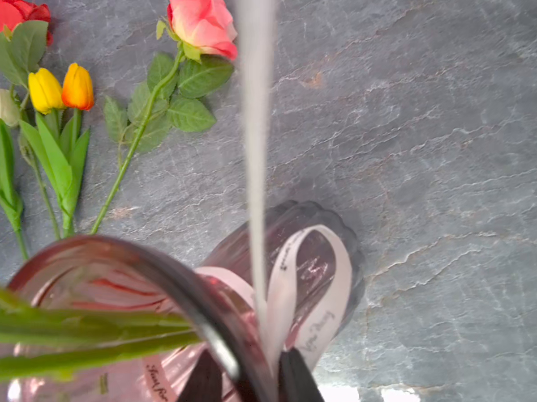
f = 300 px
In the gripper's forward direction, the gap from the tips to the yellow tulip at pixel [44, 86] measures 28.2 cm.
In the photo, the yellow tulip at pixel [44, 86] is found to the left of the gripper.
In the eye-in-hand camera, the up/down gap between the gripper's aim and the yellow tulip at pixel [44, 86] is 4.2 cm up.
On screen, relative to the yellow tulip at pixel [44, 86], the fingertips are lower.
